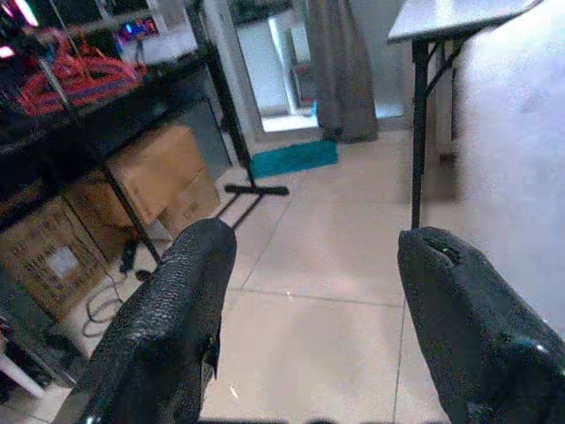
> Tell me the distance between the camera and the spot at pixel x=25, y=266. Reply in plain English.
Depth: 1.184 meters.
> Tell me the distance between the camera and the spot at pixel x=2, y=250. Reply in plain English.
Depth: 1.124 meters.
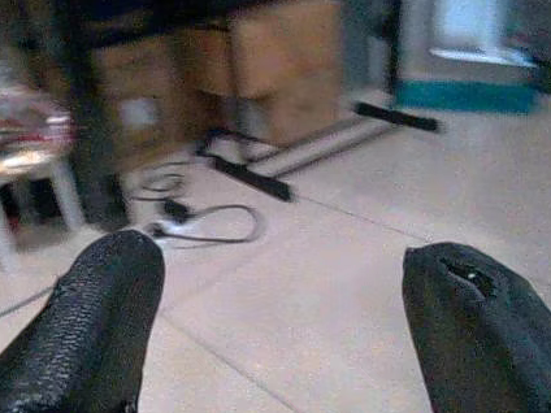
> Tell me the distance between the camera and the spot at pixel x=91, y=314. Reply in plain English.
Depth: 0.067 meters.
> Tell me the distance between the camera and the spot at pixel x=432, y=281. Reply in plain English.
Depth: 0.086 meters.
